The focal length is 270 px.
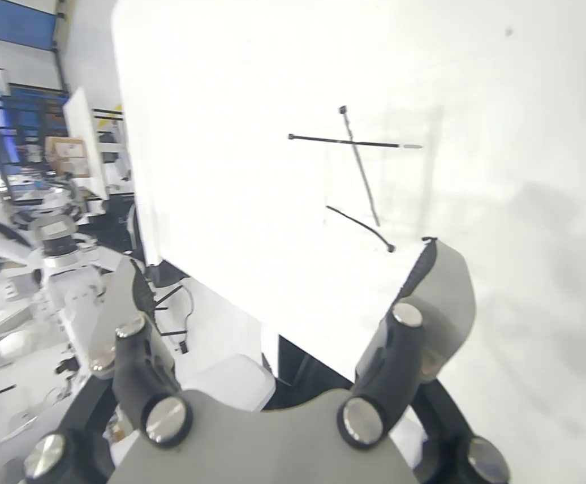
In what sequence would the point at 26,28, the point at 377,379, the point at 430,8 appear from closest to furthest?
the point at 377,379 → the point at 430,8 → the point at 26,28

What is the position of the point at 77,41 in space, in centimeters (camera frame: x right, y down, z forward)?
(-277.1, -258.1, 306.1)

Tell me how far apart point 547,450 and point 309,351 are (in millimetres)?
199

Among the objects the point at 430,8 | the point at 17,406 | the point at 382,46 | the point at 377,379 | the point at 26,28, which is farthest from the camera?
the point at 17,406

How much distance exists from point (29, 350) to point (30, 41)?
4.78 metres

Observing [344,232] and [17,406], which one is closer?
[344,232]

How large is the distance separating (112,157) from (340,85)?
3.25 meters

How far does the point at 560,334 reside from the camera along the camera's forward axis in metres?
0.16

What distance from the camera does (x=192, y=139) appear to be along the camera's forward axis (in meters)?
0.42

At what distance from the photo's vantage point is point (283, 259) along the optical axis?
31.7cm

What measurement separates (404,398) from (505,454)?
204 millimetres

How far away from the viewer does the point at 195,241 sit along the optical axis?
48.3 centimetres

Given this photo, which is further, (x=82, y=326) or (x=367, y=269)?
(x=82, y=326)

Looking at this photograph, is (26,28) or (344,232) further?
(26,28)

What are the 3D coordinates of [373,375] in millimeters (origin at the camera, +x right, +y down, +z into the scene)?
(22, 36, 70)

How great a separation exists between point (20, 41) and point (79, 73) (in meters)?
0.99

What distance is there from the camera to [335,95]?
0.23 meters

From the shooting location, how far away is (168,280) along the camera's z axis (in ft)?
6.26

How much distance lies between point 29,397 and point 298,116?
620.2 centimetres

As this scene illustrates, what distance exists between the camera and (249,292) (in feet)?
1.25

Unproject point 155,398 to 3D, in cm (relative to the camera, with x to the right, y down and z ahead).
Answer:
(-3.5, 4.0, 6.1)

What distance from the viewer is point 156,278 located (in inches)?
71.97

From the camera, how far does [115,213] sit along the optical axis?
2333 millimetres
